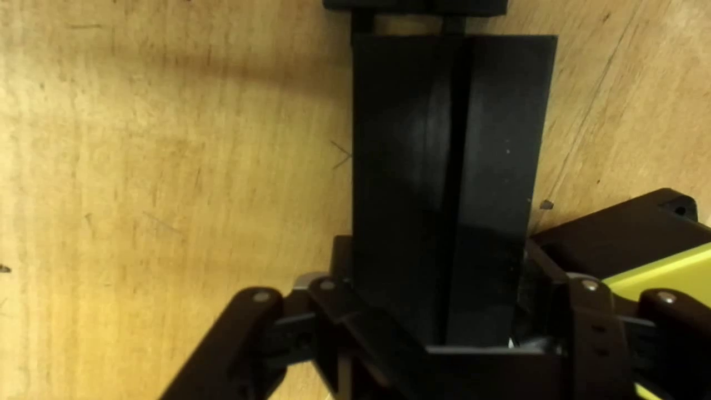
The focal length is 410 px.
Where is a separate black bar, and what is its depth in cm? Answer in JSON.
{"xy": [512, 59], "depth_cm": 12.6}
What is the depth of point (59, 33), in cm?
14.9
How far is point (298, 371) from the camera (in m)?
0.212
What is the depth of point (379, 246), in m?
0.151
